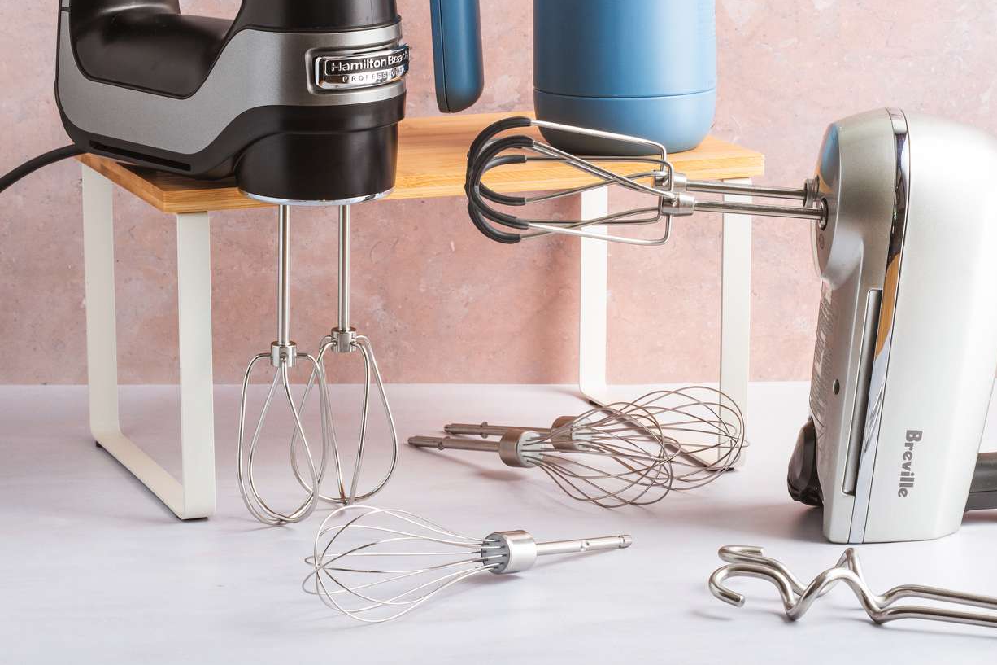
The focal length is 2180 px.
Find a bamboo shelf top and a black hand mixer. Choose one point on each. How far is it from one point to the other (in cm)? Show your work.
Bamboo shelf top: pixel (424, 171), depth ≈ 116.8 cm
Black hand mixer: pixel (250, 85), depth ≈ 108.5 cm
Difference in the image plane ≈ 8.9 cm
Depth difference = 116.8 − 108.5 = 8.3 cm
Distance = √(difference in the image plane² + depth difference²) = √(8.9² + 8.3²) = 12.2 cm
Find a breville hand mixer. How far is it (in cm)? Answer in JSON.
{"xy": [905, 305], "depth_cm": 107.5}
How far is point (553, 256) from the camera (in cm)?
143.1
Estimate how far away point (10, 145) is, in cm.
135.7
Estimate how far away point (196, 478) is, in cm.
114.2
